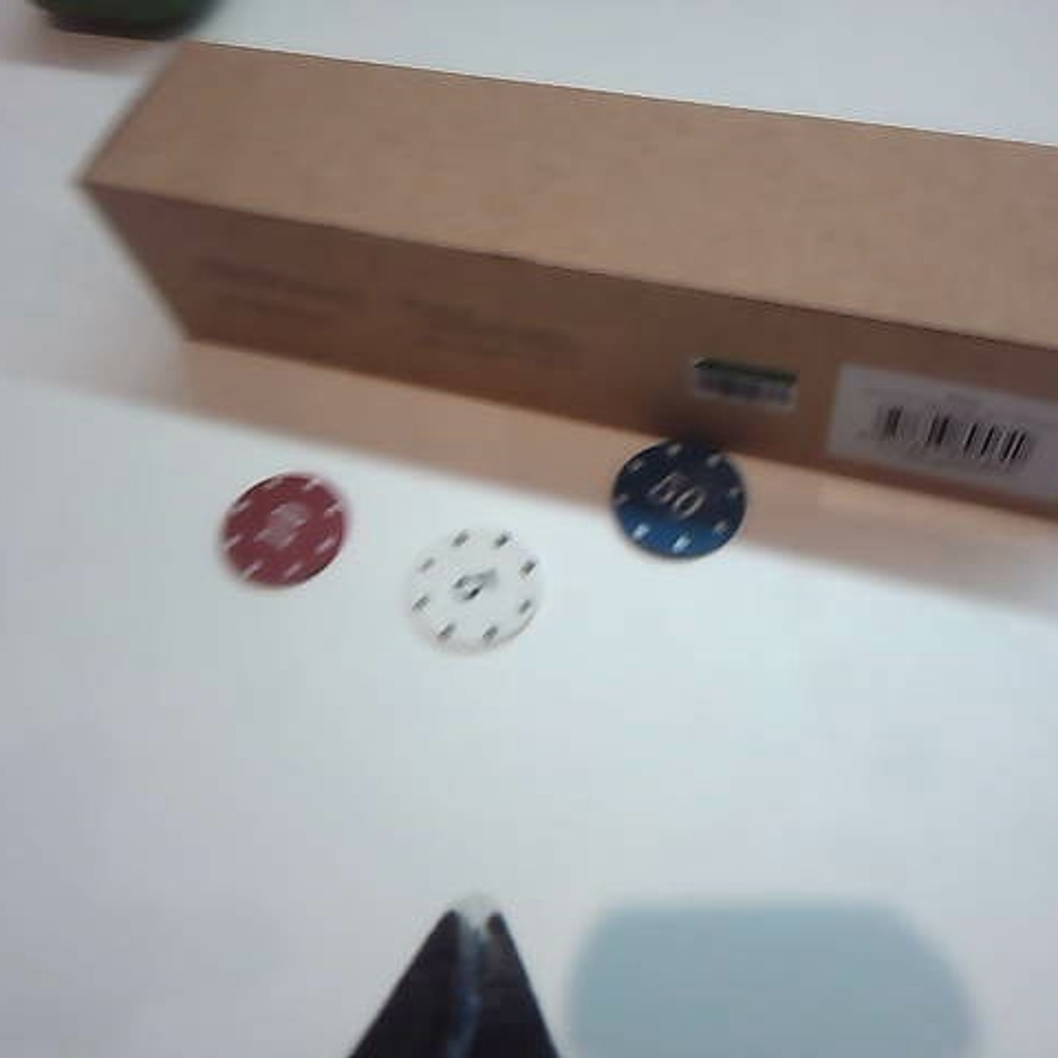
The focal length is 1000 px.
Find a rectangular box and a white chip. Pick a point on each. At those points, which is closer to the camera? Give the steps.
Rectangular box: pixel (966, 318), depth ≈ 22.4 cm
White chip: pixel (477, 585), depth ≈ 28.3 cm
Depths: 22.4 < 28.3
Closer to the camera: rectangular box
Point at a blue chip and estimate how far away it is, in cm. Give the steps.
Pixel: (677, 494)
Edge pixels: (613, 499), (746, 499)
Size in pixels = 746 - 613 = 133 px
True size ≈ 3.8 cm
Depth = focal length * true size / size in pixels = 1000 * 3.8 / 133 = 28.6 cm
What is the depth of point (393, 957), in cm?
24.3
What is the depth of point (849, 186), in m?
0.25
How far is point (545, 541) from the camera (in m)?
0.29
